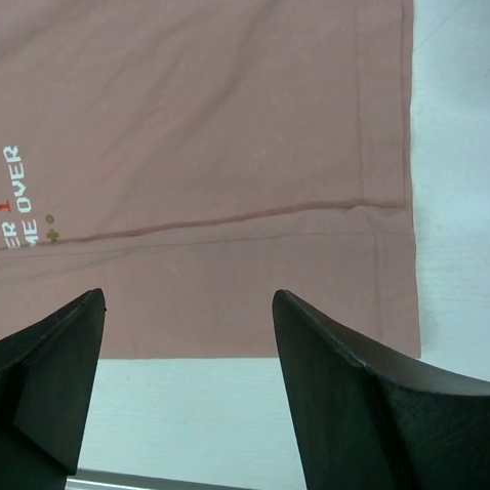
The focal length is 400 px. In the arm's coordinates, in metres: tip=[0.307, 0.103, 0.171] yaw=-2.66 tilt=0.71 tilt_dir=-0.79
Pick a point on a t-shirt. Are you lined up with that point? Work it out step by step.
T-shirt: pixel (191, 157)
Where the gripper would land if lowered straight down: (242, 232)
Offset right in the picture ≈ -0.038 m
Offset up in the picture ≈ 0.054 m
Picture right, in the arm's axes = (cos(yaw), sin(yaw)) = (cos(-2.66), sin(-2.66)) = (-0.886, -0.463)
Picture up, in the arm's axes = (-sin(yaw), cos(yaw)) = (0.463, -0.886)
Move = offset right × picture right + offset up × picture up = -0.038 × (-0.886, -0.463) + 0.054 × (0.463, -0.886) = (0.059, -0.030) m
Goal = tip + move = (0.307, 0.103) + (0.059, -0.030) = (0.366, 0.073) m
Length of the move = √(0.059² + (-0.030)²) = 0.066 m
Lined up (within 0.02 m)? 0.066 ≥ 0.02, so no
